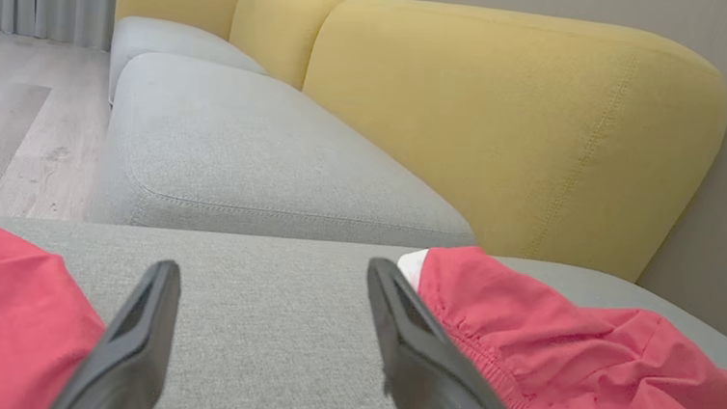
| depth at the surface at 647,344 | 334 mm. |
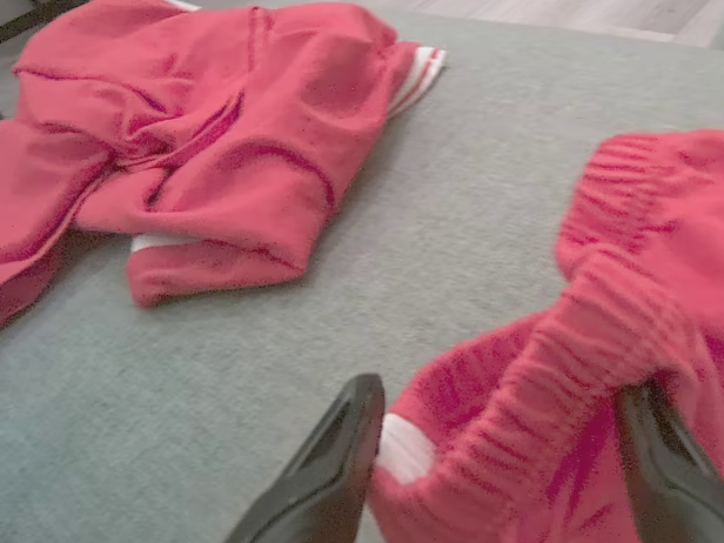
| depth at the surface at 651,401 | 87 mm. |
